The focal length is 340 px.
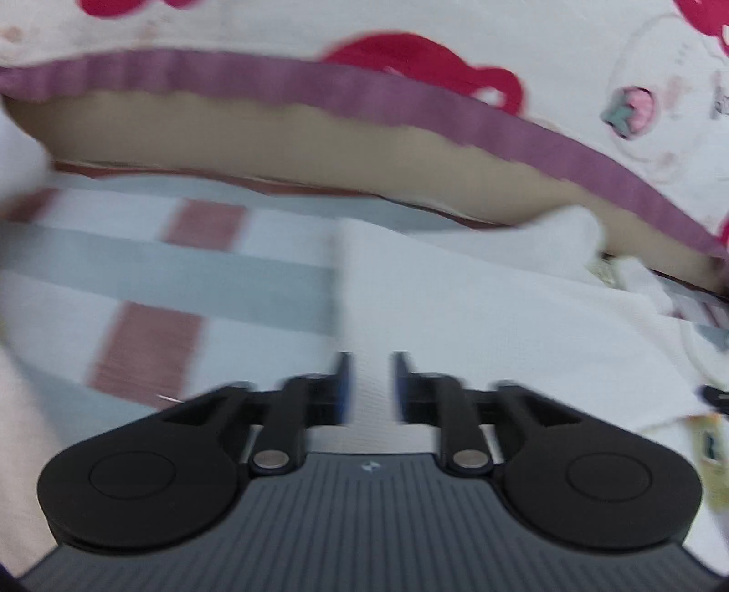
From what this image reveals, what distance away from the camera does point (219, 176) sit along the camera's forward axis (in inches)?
12.34

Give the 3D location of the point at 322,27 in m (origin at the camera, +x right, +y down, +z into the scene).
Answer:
(-0.038, -0.213, 0.224)

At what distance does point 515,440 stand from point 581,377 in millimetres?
191

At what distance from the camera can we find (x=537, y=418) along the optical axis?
0.077 metres

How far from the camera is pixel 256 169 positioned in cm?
31.7

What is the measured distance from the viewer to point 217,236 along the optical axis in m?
0.254

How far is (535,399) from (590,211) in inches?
14.52

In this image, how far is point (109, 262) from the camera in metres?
0.208

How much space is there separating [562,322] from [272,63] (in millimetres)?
330

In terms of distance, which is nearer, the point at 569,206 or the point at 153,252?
the point at 153,252

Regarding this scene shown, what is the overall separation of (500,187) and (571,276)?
0.120m

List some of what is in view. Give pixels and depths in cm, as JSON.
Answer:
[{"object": "sheet", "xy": [192, 269], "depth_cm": 22.5}, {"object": "purple frill", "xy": [365, 91], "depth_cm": 26.4}]

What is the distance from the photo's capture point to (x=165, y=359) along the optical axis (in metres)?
0.174

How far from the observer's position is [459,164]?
316 mm

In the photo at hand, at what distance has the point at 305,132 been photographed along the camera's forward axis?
293mm

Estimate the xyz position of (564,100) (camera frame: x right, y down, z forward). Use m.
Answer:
(0.194, -0.177, 0.257)

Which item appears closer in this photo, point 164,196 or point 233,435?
point 233,435

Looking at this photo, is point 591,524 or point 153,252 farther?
point 153,252
